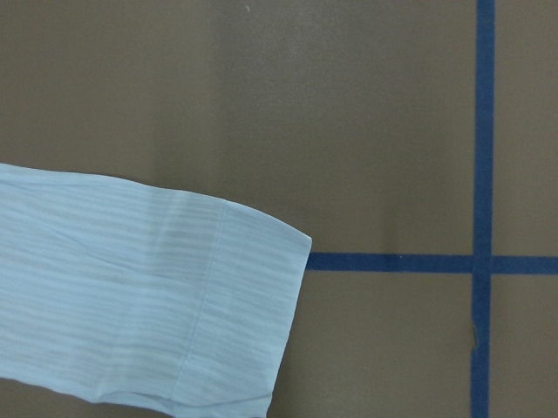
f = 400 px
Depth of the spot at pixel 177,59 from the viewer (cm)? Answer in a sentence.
That's 22.1cm.
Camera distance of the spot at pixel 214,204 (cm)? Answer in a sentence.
I'd estimate 21.8cm.
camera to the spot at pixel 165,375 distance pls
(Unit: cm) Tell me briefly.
Maybe 21.6cm.
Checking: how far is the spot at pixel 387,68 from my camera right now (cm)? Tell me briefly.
21.8cm, roughly.
